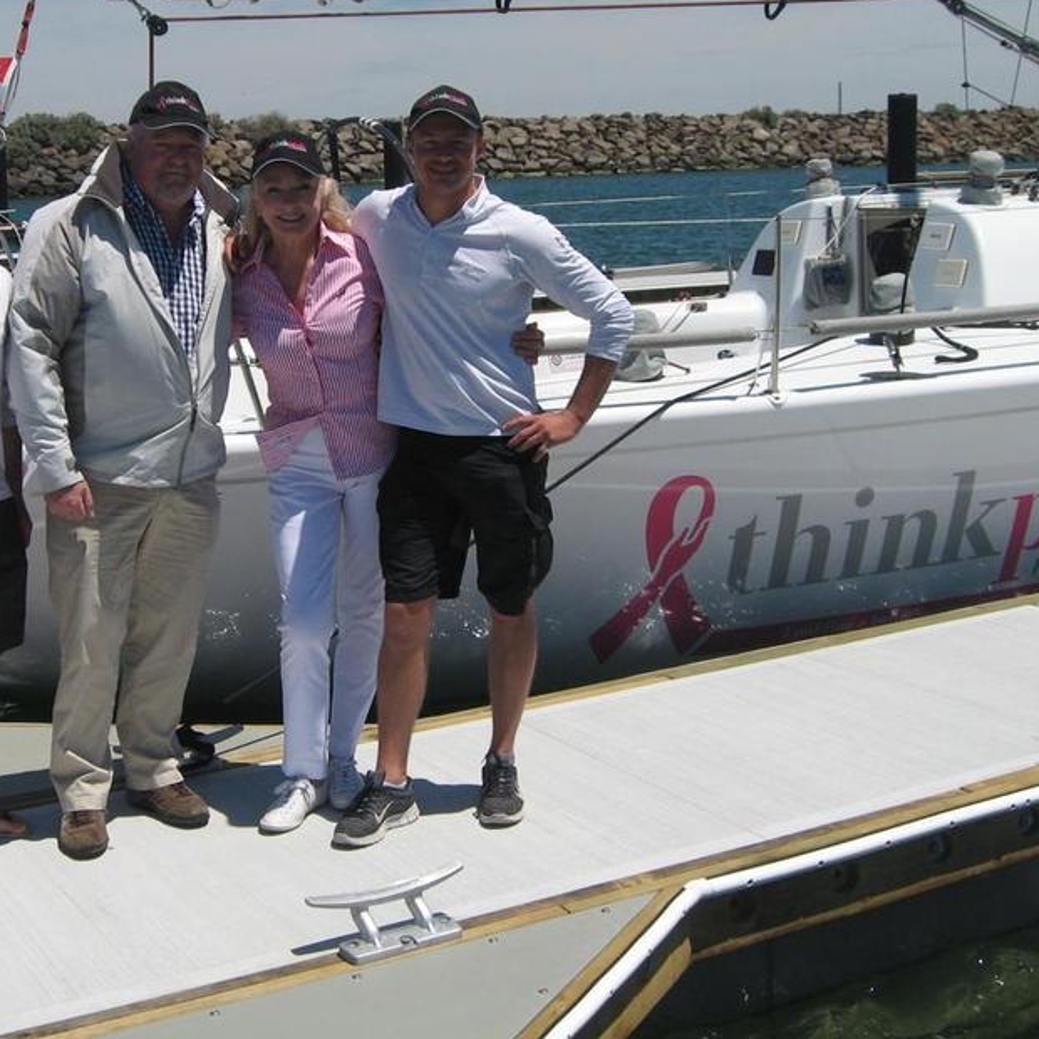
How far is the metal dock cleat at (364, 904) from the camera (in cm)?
349.6
